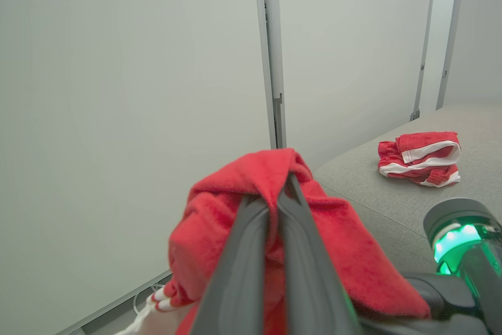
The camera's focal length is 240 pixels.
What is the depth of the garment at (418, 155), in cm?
48.9
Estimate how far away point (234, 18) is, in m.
0.627
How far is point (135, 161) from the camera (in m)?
0.571
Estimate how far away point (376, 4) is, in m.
0.955
